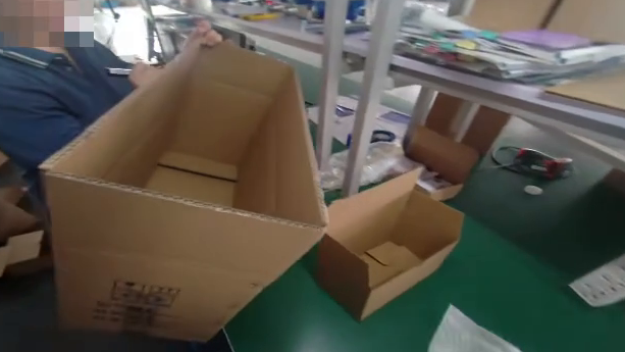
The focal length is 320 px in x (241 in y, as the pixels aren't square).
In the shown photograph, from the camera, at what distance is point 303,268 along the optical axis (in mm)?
655

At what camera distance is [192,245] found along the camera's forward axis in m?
0.30

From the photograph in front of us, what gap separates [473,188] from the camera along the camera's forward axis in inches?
39.63

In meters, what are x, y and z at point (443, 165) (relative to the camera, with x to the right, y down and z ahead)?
(0.341, -0.036, 0.885)

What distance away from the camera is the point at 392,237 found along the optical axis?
0.73 metres

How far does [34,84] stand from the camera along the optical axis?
0.51m

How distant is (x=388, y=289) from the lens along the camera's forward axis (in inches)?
22.54

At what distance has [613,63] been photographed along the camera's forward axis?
0.43m

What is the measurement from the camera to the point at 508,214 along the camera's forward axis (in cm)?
89.1

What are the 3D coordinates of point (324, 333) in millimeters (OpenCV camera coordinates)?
(22, 431, 664)

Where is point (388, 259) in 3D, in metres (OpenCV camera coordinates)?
(0.156, 0.233, 0.695)

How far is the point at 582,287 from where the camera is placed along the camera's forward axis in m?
0.63
